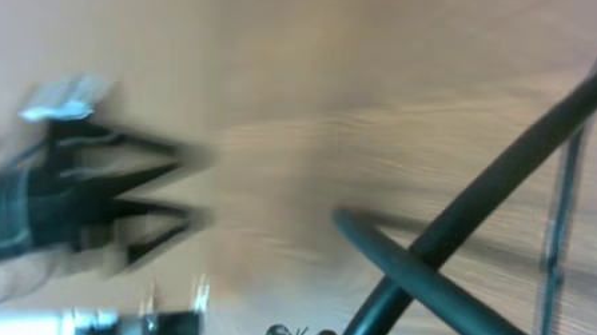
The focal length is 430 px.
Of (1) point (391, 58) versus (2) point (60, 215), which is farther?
(1) point (391, 58)

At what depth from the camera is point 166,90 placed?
86.3 cm

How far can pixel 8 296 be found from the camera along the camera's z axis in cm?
74.2

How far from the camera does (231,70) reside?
0.889 m

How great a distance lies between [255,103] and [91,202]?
0.508 meters

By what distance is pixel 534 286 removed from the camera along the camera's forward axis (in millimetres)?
278

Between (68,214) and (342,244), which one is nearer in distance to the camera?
(68,214)

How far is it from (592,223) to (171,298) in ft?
2.587

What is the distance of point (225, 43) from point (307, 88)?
395mm

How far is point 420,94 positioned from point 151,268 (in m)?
0.664

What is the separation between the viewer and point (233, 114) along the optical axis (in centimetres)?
85.3

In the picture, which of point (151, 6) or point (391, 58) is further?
point (151, 6)

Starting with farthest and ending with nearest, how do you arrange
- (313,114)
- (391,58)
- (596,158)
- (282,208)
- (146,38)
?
(146,38)
(282,208)
(313,114)
(391,58)
(596,158)

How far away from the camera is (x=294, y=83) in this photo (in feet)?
2.050

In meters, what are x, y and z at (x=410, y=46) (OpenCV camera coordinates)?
(0.107, -0.115, 0.413)

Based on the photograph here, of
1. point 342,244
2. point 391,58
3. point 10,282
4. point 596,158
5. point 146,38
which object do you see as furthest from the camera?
point 146,38

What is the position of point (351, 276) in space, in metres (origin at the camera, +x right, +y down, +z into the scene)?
(0.057, 0.117, 0.455)

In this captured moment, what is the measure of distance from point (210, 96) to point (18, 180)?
648mm

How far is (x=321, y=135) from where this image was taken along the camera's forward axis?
54.4 cm

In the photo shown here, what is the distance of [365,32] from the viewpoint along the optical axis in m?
0.484

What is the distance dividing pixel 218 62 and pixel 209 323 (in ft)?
1.751

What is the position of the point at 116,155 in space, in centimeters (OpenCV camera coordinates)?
(-11.3, -0.7, 27.4)

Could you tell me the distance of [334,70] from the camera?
1.752 ft
